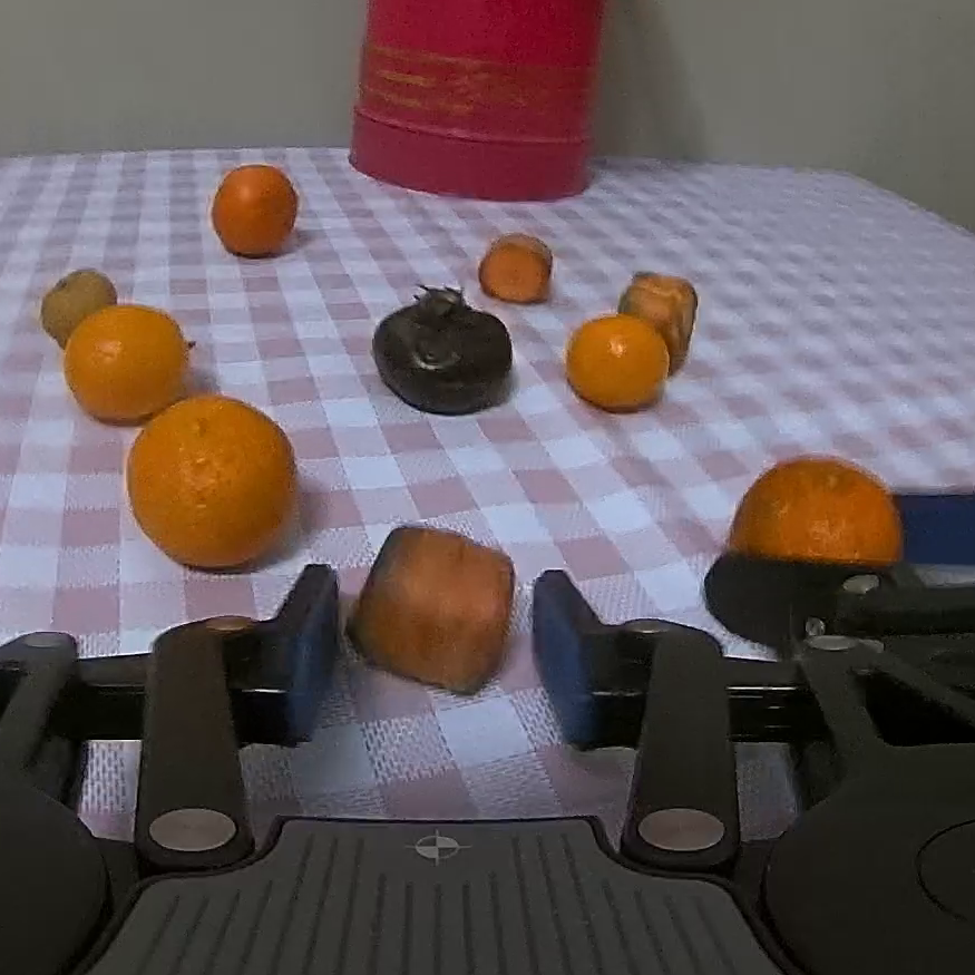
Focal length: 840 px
If the camera were level and pointing due north, would the orange @ (212,471) be toward the west or east?
1. east 2. west
-> 2
If I tell someone standing where the camera is to look left of the orange @ (212,471) to find the small brown fruit @ (435,606), is that correct advice?
1. yes 2. no
-> 2
